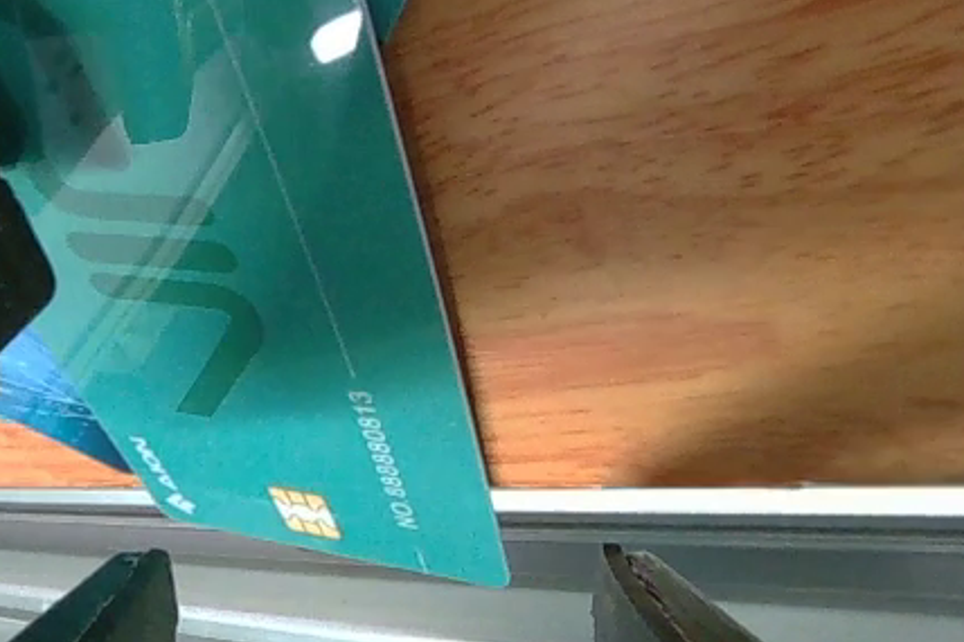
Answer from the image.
- Across and up/down, how far is the teal credit card at [197, 129] from where the TCP is pointing (metres)?
- Left by 0.016 m / up by 0.051 m
